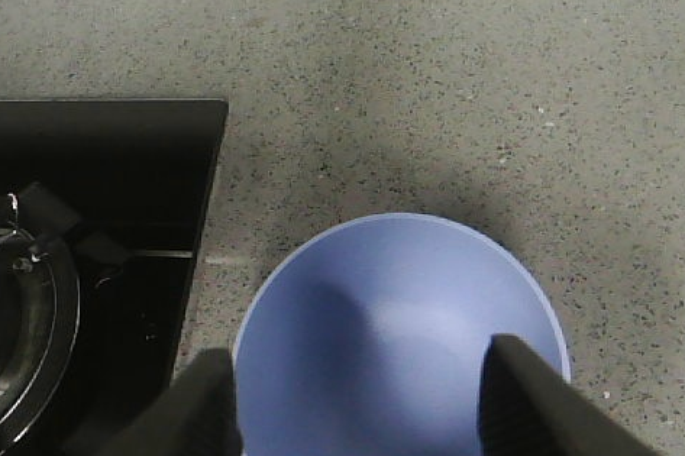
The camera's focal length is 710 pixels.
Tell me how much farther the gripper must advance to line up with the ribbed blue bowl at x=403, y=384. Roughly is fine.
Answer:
0.21 m.
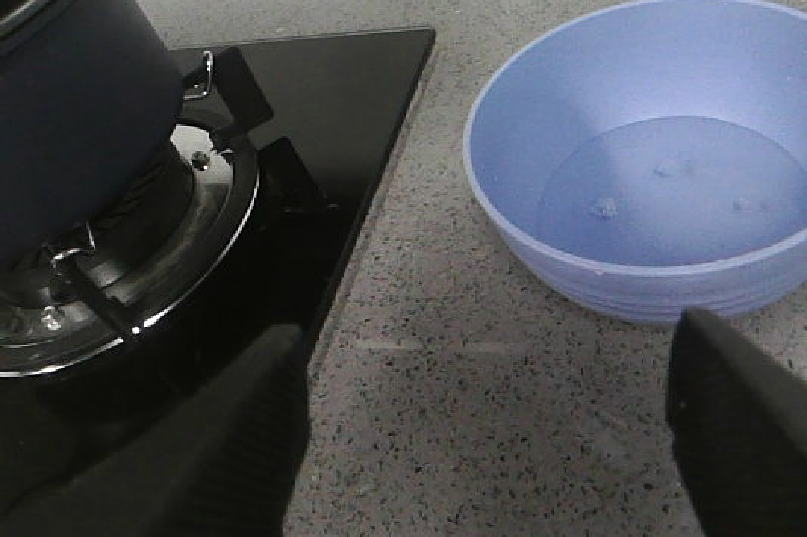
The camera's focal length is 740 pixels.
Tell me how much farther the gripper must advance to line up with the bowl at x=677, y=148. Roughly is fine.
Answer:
0.21 m.
